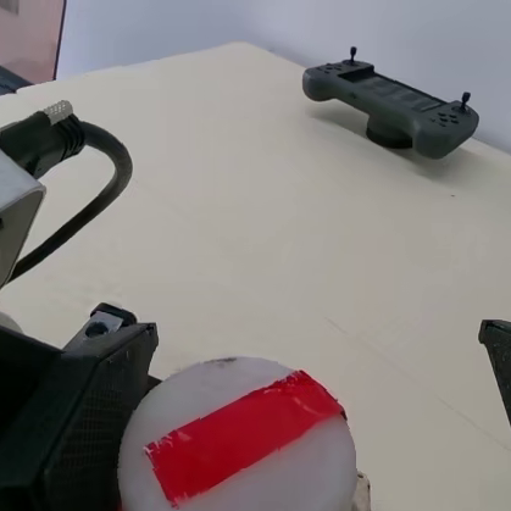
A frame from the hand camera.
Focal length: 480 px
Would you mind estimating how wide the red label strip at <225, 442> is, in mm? Around 11 mm.
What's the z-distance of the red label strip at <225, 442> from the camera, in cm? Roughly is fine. Around 8 cm.
